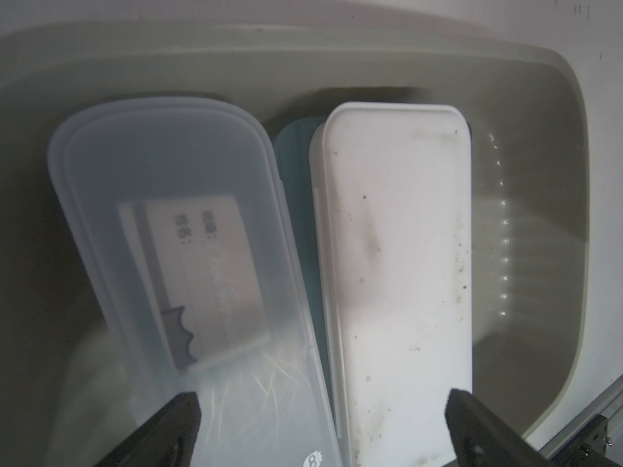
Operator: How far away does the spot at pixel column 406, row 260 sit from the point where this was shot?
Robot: 5.9 inches
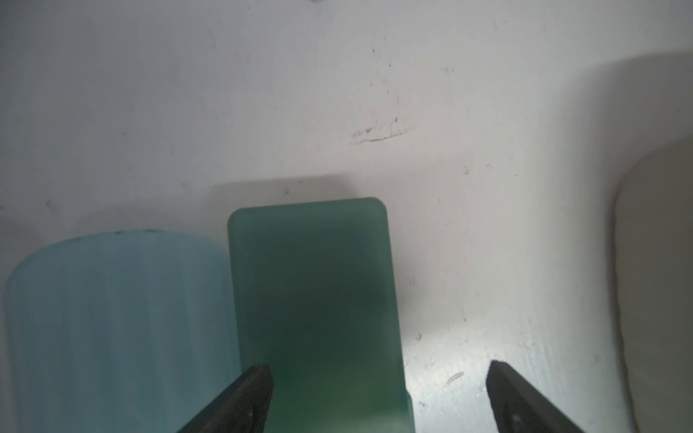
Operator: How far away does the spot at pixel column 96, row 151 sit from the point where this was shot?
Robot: 4.6 inches
